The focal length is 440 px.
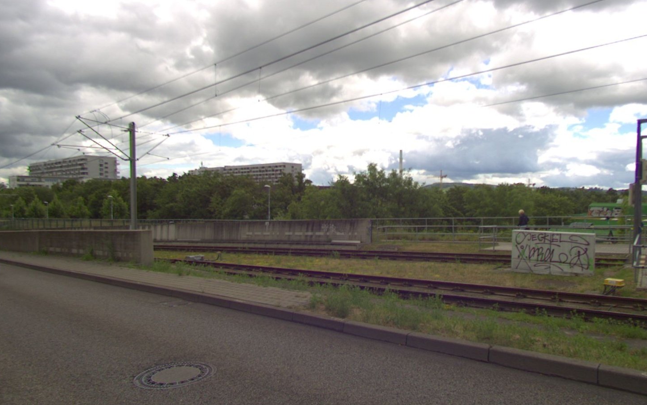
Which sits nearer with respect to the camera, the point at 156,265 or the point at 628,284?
the point at 628,284

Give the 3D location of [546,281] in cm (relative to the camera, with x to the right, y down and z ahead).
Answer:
(597, 204, 1163)

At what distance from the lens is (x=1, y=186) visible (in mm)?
55616

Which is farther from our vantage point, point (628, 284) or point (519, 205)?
point (519, 205)

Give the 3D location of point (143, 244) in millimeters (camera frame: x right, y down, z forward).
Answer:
(-5679, 1281, 14284)

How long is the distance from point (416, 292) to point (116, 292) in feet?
23.2

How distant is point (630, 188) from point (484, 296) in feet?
19.5

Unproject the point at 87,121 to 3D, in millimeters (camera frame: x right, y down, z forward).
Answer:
(-12940, -4280, 25088)

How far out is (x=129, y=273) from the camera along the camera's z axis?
12098 mm

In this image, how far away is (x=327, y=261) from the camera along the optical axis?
669 inches

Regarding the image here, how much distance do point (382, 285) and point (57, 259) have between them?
551 inches

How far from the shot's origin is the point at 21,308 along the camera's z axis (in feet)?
26.9

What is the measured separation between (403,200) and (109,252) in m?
21.2

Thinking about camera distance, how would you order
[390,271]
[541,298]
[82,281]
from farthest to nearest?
[390,271] → [82,281] → [541,298]

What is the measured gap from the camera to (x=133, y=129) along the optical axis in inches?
1081

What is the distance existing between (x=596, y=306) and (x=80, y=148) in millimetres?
25230

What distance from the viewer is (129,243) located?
14605 mm

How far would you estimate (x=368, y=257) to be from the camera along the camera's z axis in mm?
18931

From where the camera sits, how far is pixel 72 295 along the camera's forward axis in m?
9.76

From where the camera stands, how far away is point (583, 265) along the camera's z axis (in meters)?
12.3

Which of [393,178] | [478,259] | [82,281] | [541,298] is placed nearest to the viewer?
[541,298]

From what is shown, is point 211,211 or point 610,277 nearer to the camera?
point 610,277

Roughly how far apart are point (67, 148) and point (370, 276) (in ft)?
62.4
